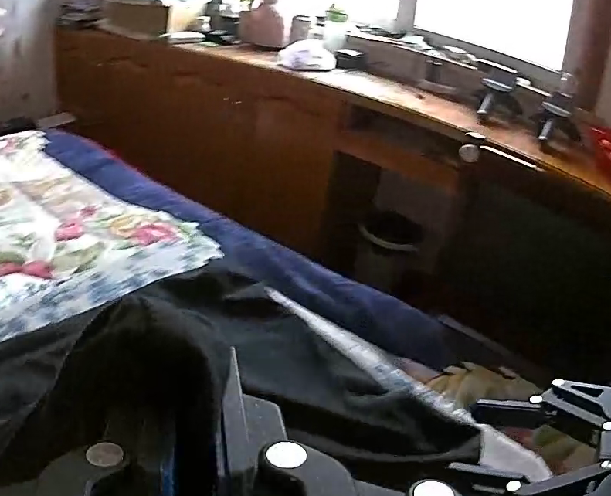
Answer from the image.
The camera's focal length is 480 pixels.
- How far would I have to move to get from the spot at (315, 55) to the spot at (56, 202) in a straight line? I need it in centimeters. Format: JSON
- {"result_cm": 89.8}
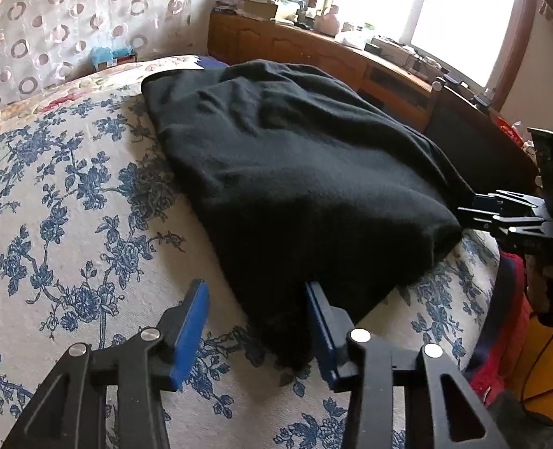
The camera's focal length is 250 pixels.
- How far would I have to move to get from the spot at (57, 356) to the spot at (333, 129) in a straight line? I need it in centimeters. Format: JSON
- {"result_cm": 24.7}
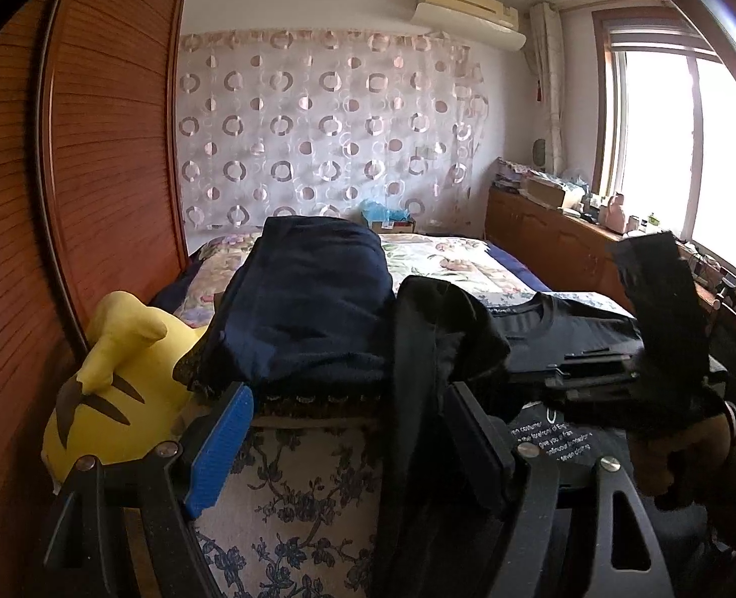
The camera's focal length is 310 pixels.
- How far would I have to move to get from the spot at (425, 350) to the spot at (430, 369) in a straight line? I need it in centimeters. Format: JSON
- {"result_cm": 1.8}
